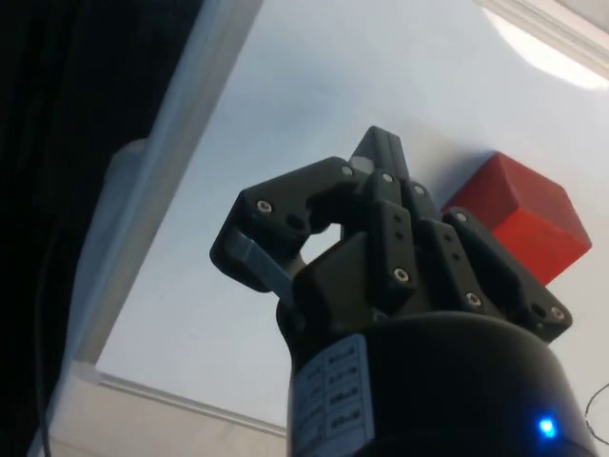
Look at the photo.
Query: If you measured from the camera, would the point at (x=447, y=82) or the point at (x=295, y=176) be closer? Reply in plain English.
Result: Comparing the point at (x=447, y=82) and the point at (x=295, y=176), the smaller distance from the camera belongs to the point at (x=295, y=176).
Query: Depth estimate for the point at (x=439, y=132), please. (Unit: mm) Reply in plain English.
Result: The camera is separated from the point at (x=439, y=132) by 298 millimeters.
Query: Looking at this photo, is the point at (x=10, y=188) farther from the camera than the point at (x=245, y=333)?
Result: Yes
